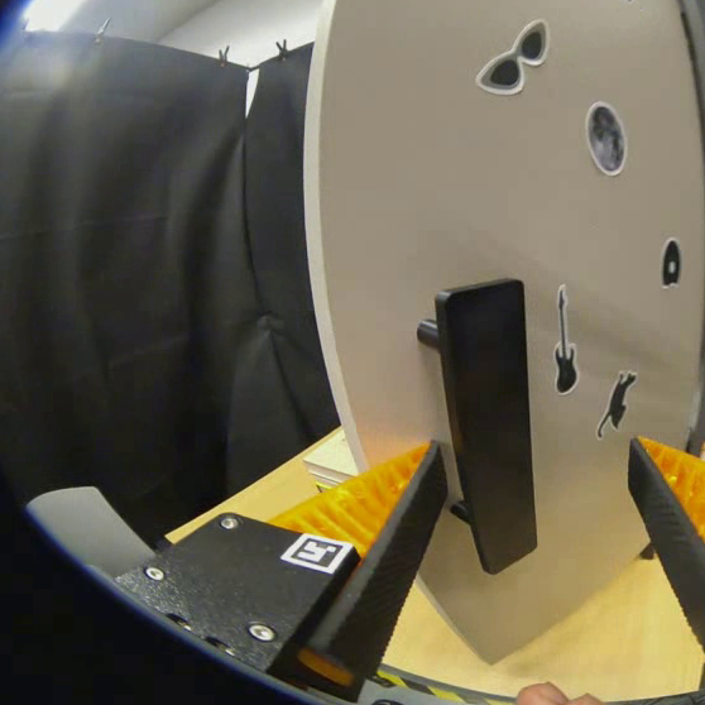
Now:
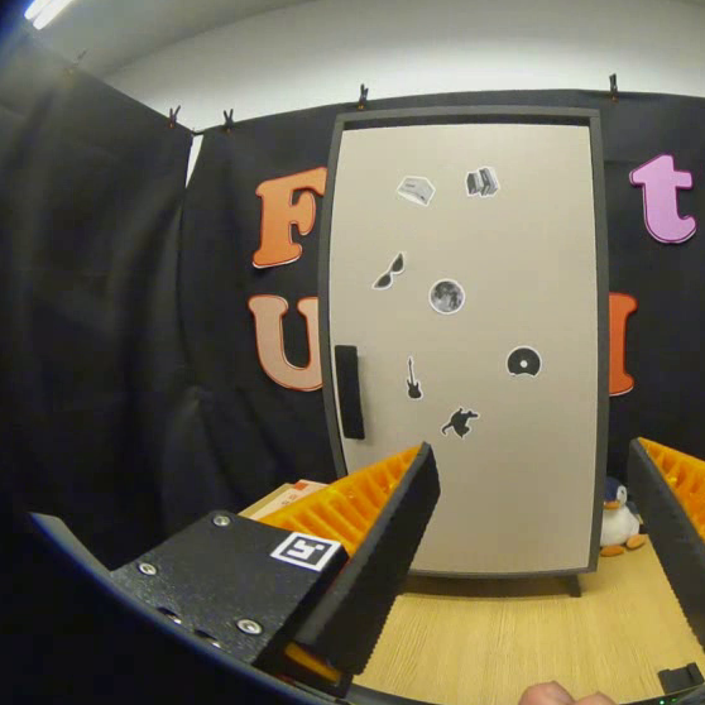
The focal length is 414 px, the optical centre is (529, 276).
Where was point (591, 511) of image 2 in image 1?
out of view
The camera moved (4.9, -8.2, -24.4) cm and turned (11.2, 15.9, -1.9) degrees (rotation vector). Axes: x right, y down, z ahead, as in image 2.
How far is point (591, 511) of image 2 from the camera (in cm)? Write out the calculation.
In image 1: out of view, so can't triangulate
Estimated depth ≈ 50.4 cm
